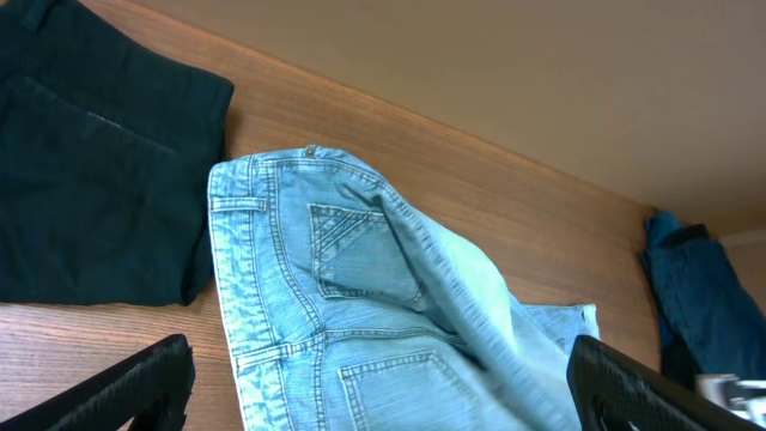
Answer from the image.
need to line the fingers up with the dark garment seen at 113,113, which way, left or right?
left
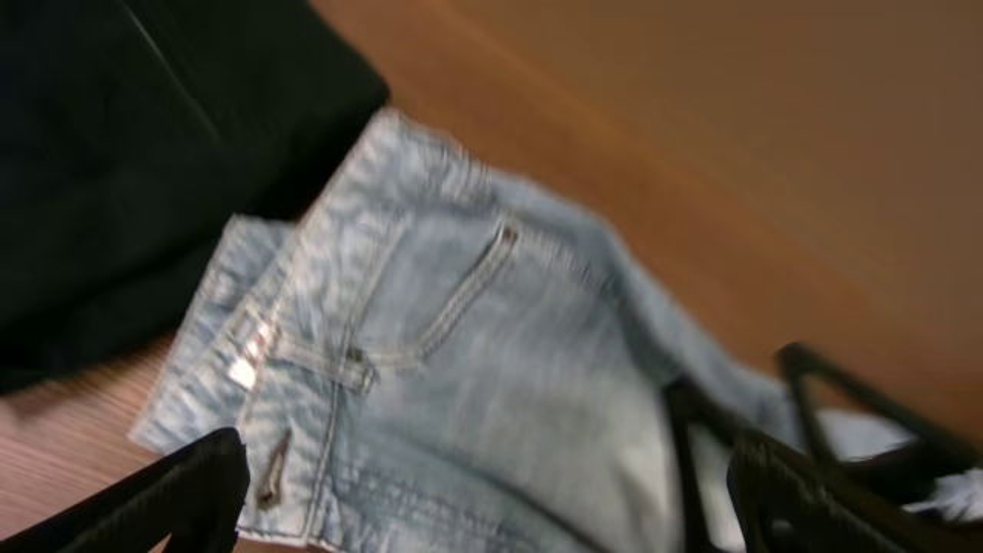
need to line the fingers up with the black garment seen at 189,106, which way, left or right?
left
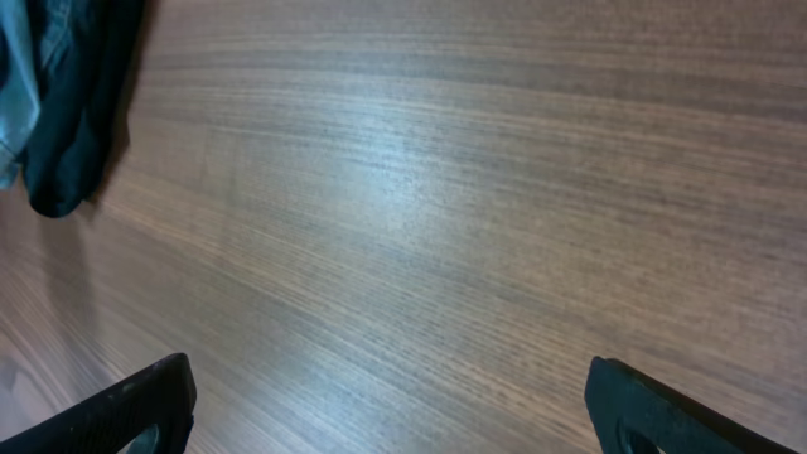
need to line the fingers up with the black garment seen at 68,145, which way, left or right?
left
